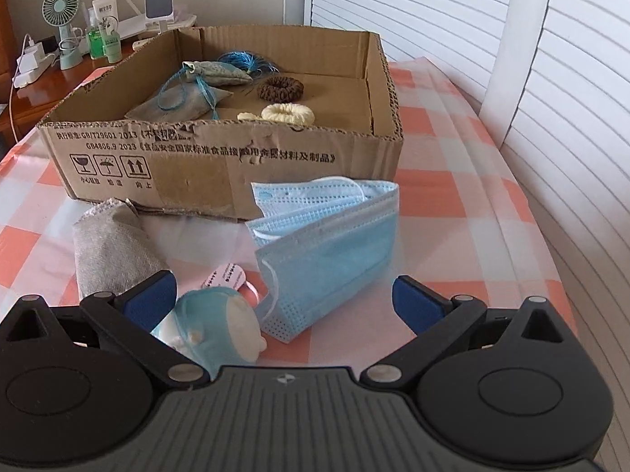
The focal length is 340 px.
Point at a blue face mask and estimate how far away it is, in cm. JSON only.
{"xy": [323, 237], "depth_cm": 16.7}
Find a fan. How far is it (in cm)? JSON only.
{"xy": [60, 7], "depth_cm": 56.3}
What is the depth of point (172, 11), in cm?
63.5
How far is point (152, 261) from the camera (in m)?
0.19
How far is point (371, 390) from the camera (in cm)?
5.4
